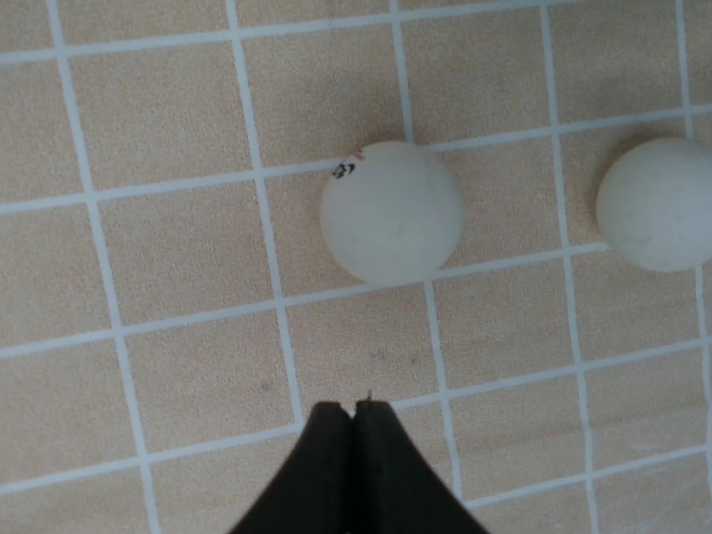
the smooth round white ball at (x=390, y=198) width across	38mm
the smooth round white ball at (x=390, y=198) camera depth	173mm
